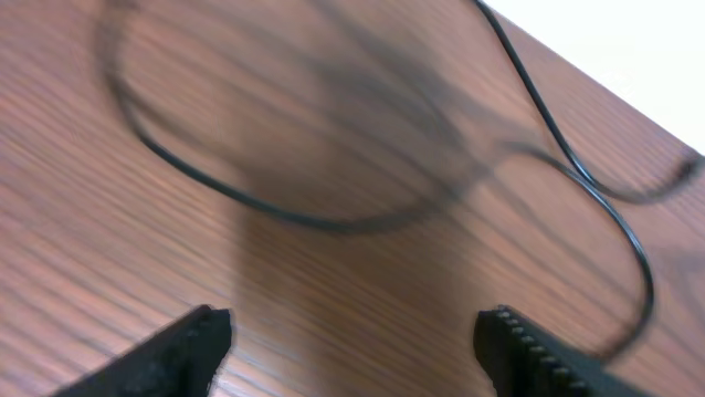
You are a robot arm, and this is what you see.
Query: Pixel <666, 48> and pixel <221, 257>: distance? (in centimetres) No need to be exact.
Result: It's about 29 cm.
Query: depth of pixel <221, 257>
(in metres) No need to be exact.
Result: I'd estimate 0.18 m.
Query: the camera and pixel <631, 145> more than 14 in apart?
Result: No.
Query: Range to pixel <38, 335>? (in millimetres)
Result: Depth: 157 mm.
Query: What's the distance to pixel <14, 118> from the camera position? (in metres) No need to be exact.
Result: 0.18 m from the camera.
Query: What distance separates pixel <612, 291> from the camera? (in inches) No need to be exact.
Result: The depth is 9 in.
